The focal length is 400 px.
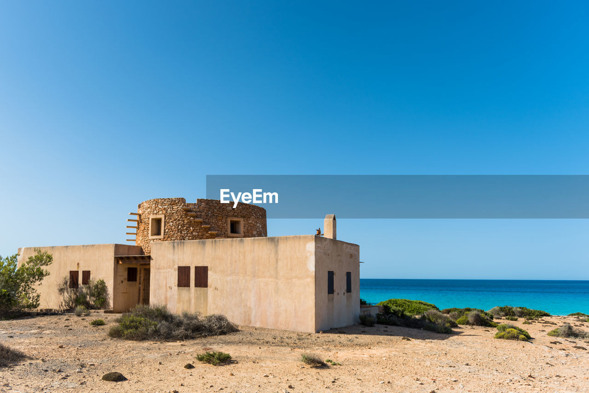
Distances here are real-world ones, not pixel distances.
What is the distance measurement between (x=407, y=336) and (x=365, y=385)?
683cm

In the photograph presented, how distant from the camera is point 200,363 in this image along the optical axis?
9.12 meters

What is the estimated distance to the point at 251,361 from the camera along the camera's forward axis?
9.32 meters

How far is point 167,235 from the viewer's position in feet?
68.3

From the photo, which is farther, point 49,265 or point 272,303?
point 49,265

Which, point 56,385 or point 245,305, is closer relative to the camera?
point 56,385

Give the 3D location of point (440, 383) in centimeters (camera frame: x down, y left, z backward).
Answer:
(369, -288, -793)

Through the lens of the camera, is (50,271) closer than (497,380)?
No

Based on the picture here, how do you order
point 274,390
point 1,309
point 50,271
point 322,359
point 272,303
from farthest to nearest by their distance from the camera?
point 50,271, point 1,309, point 272,303, point 322,359, point 274,390

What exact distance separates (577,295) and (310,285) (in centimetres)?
8335

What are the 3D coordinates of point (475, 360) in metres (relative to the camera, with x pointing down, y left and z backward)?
(4.17, -4.62, -10.24)

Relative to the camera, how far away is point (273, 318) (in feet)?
46.0

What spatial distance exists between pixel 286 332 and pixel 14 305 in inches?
528

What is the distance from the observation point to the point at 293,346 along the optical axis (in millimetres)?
11203

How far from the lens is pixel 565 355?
38.6 ft

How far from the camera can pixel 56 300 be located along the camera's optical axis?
69.3ft

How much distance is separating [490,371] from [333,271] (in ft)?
21.2

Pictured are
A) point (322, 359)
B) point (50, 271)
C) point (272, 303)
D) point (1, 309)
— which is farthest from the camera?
point (50, 271)

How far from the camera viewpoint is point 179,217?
2072 centimetres

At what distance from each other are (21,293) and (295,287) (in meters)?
14.4

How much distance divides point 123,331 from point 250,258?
4770mm

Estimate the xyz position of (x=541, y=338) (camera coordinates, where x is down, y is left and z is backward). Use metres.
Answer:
(5.50, -9.59, -15.61)

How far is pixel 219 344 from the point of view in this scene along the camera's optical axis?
11.2 meters
